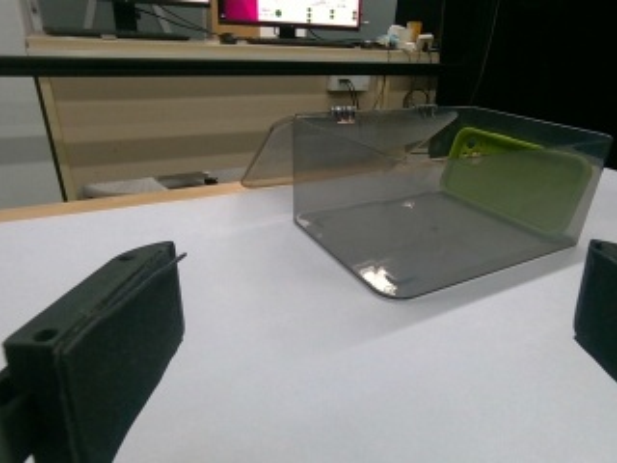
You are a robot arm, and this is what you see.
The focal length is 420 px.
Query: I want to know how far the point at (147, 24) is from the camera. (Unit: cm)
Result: 182.7
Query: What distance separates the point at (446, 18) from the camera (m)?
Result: 1.347
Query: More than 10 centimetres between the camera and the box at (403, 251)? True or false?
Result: True.
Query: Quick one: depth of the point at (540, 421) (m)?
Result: 0.191
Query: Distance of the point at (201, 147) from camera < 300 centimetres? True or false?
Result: True.
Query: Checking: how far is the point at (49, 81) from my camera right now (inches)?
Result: 47.0
